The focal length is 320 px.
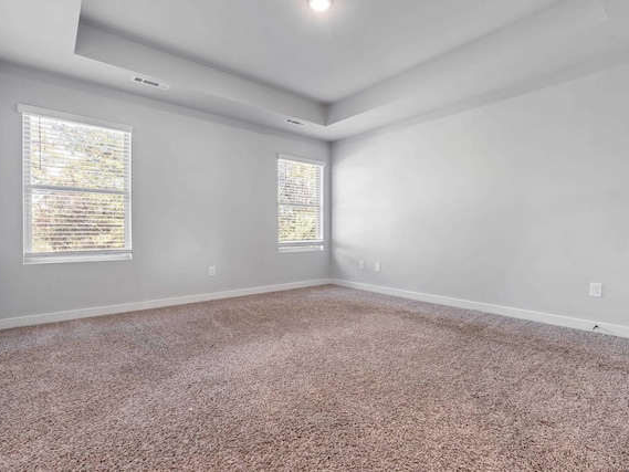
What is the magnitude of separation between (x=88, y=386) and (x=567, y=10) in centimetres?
408

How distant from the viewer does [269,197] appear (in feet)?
15.6

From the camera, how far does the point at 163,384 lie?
1.90m

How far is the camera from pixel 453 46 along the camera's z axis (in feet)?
9.76

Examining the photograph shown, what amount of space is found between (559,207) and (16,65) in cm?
520

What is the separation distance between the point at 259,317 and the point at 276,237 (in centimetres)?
171

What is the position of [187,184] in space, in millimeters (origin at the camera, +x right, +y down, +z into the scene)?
(-1547, -635, 4021)

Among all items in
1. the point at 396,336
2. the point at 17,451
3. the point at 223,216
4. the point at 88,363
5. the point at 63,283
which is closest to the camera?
the point at 17,451

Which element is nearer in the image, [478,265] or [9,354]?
[9,354]

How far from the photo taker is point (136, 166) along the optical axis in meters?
3.67

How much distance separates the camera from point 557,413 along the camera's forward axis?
1510 mm

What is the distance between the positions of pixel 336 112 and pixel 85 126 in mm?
2864

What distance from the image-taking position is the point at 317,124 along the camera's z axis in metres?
4.46

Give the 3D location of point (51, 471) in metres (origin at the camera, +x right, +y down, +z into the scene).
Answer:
(-0.95, 0.86, 1.22)

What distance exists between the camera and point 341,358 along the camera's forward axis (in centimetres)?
223

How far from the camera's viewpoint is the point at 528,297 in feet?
10.4

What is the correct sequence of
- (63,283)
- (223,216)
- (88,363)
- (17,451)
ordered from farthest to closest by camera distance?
(223,216) → (63,283) → (88,363) → (17,451)

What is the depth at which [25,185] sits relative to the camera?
3.11 meters

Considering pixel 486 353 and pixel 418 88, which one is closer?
pixel 486 353

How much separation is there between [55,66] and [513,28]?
4052 millimetres

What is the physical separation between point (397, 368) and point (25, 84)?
404 centimetres

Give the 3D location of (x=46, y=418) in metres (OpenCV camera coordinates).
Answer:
(-1.25, 0.86, 1.57)

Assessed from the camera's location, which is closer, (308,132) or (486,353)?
(486,353)
